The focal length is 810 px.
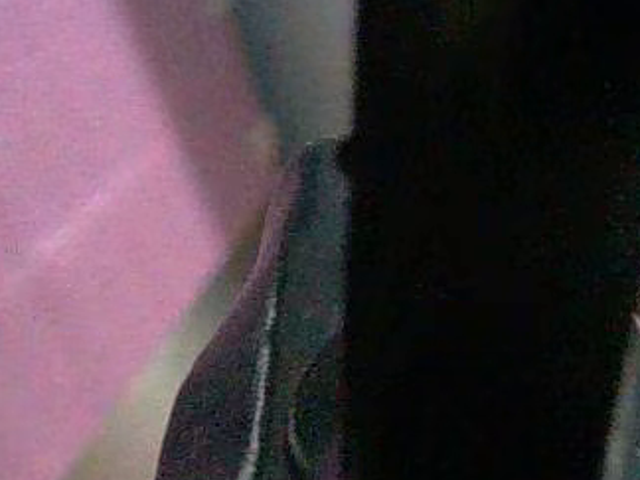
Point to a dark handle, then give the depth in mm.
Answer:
(532, 54), 45 mm

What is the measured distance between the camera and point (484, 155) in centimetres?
4.8

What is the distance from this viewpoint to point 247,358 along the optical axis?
0.221 ft

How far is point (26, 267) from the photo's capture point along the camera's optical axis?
1.640 feet

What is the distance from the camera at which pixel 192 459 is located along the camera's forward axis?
0.063m

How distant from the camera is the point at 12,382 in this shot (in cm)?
49.9

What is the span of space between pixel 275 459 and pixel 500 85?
3.2cm

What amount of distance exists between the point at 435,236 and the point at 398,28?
0.044ft

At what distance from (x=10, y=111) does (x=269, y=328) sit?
0.454m

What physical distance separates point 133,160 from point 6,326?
0.149m

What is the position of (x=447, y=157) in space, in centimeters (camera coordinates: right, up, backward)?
(0.8, 0.5, -4.9)

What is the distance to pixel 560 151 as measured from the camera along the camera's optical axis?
47mm

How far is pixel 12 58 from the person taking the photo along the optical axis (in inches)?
18.76

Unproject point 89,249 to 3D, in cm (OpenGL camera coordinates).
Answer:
(-15.3, -0.6, -54.9)

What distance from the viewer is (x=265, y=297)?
0.235ft
